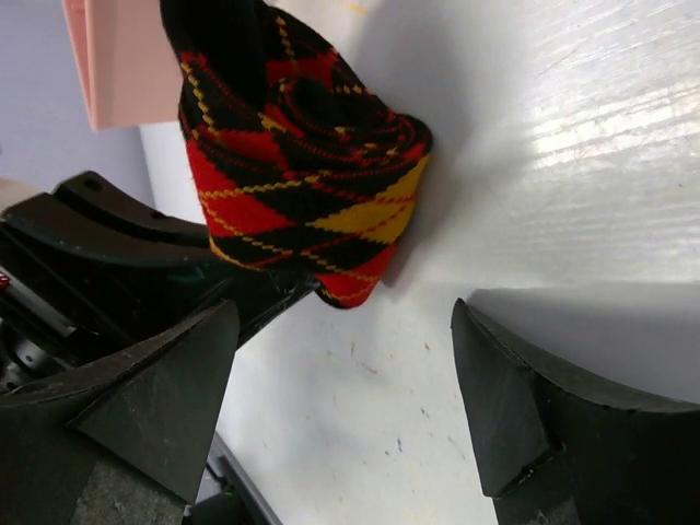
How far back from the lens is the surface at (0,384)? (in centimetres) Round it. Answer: 20
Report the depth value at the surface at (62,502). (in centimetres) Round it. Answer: 7
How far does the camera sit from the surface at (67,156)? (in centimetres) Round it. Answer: 70
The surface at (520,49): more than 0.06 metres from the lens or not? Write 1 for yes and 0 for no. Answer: 1
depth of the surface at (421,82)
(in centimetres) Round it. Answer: 15
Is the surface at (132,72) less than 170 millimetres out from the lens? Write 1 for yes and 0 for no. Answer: 0
